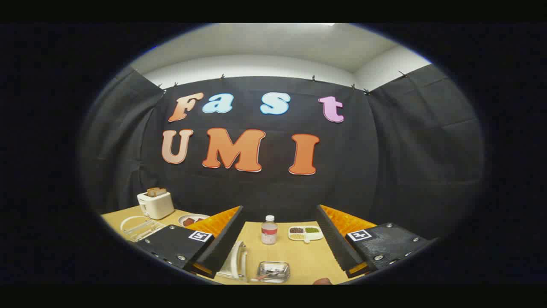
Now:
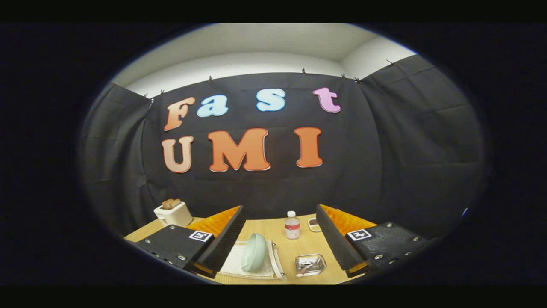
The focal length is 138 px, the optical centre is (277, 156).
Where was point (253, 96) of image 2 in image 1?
[258, 98]
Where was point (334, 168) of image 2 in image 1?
[327, 178]
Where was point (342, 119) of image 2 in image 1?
[343, 129]
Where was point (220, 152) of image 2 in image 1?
[215, 149]
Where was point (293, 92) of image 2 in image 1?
[299, 98]
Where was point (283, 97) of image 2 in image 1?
[287, 102]
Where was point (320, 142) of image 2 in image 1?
[316, 151]
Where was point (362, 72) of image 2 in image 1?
[373, 84]
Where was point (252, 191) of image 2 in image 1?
[239, 191]
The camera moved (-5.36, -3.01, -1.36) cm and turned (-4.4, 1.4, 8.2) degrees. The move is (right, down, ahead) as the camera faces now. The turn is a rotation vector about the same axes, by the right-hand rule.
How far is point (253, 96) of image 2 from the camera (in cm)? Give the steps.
Same point in image 1: (258, 98)
Lens distortion: too large to triangulate
Depth by eye ≈ 73.9 cm
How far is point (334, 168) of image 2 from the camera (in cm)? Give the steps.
Same point in image 1: (327, 178)
Lens distortion: small
Corrected for the turn = (327, 178) rotated by (4.4, -1.4, -8.2) degrees = (325, 160)
Parallax in x = 325 − 334 = -9 px, too small to triangulate
Depth by eye ≈ 77.5 cm
